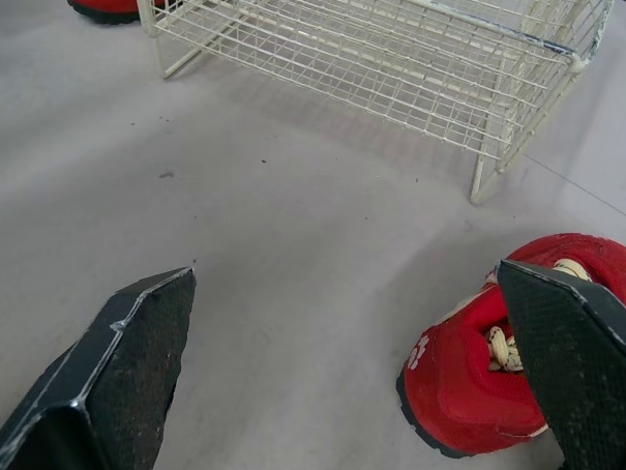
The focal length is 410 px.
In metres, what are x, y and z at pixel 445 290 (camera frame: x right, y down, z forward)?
(0.071, 0.030, 0.217)

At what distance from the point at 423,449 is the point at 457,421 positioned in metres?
0.023

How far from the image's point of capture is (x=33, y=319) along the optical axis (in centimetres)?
18.6

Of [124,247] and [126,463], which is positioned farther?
[124,247]

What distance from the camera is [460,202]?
25.3 centimetres

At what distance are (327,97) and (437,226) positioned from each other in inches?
4.88

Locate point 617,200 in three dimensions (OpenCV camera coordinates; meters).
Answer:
(0.204, -0.023, 0.266)

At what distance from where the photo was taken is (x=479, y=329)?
0.157 metres

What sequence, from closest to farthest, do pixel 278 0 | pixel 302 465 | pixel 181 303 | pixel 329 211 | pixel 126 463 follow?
pixel 126 463, pixel 181 303, pixel 302 465, pixel 329 211, pixel 278 0

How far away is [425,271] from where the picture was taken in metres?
0.222

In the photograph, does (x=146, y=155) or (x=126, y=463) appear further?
(x=146, y=155)

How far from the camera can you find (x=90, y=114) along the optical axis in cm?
26.2

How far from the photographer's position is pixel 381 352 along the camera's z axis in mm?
194

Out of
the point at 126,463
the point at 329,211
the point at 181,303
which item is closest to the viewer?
the point at 126,463

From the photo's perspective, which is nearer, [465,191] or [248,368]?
[248,368]

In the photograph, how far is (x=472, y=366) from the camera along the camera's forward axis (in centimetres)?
14.5

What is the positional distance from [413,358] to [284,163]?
14.2 cm

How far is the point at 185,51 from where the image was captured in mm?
310

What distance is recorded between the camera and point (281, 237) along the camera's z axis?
0.739ft

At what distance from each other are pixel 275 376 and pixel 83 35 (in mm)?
298

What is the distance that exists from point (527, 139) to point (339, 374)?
0.161 m

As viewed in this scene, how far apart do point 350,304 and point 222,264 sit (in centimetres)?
7.0

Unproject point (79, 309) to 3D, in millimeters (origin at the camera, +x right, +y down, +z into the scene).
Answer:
(-112, 35, 191)
